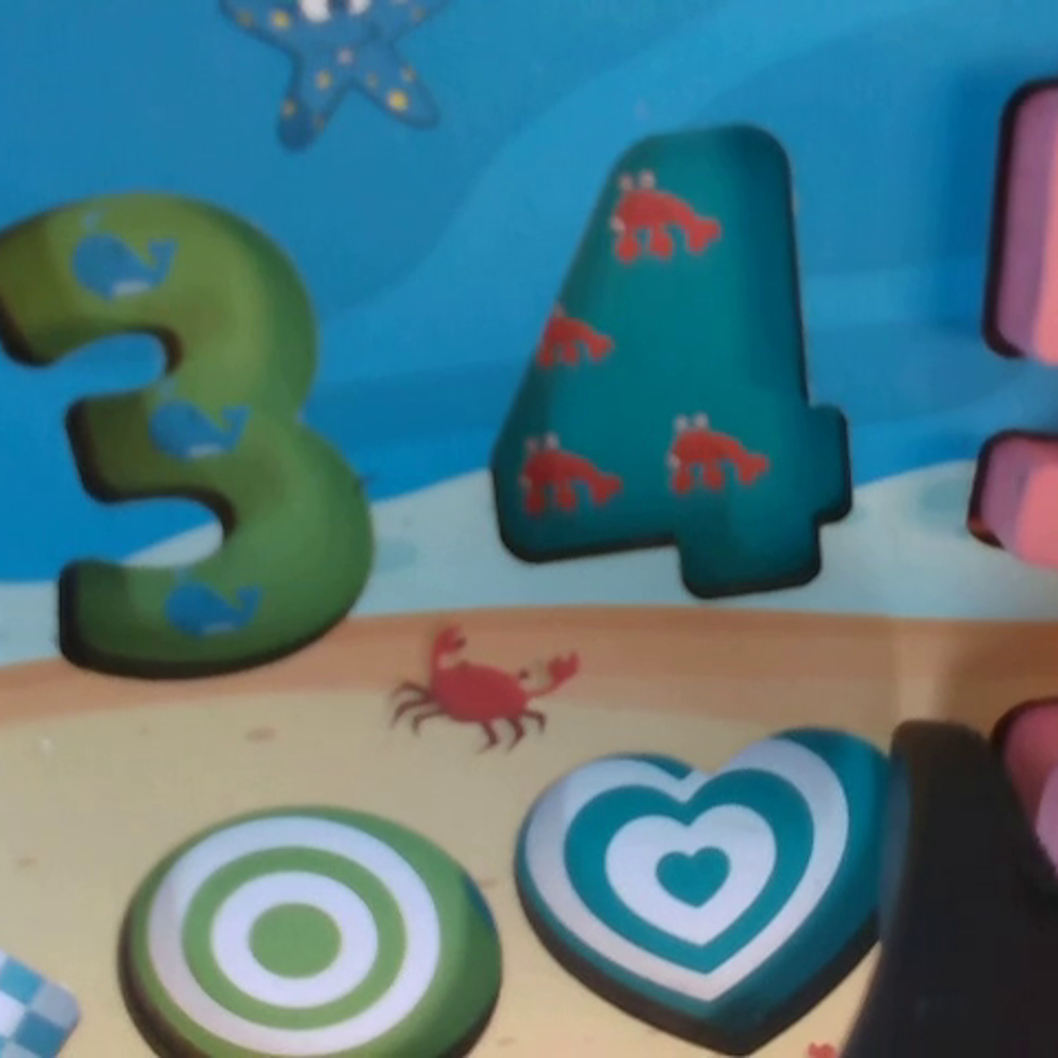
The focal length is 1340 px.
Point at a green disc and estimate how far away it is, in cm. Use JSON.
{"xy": [303, 931], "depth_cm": 12.7}
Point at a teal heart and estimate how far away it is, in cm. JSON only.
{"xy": [693, 880], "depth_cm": 12.9}
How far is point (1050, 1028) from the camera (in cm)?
6.6
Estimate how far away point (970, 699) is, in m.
0.12
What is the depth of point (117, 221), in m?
0.10
